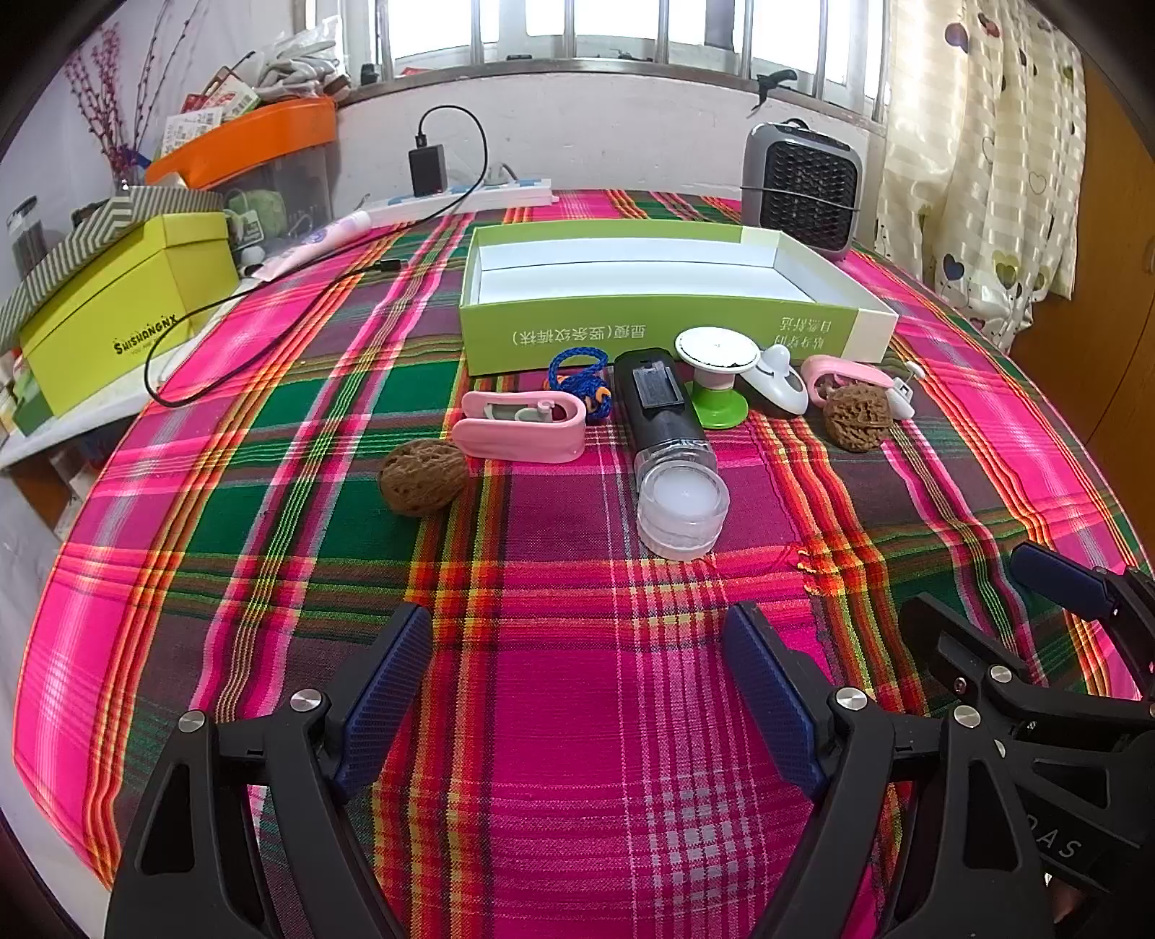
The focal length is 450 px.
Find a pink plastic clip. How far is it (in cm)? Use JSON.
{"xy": [524, 427], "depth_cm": 15.0}
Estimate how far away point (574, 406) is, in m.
0.158
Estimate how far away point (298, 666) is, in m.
0.107
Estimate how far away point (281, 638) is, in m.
0.112
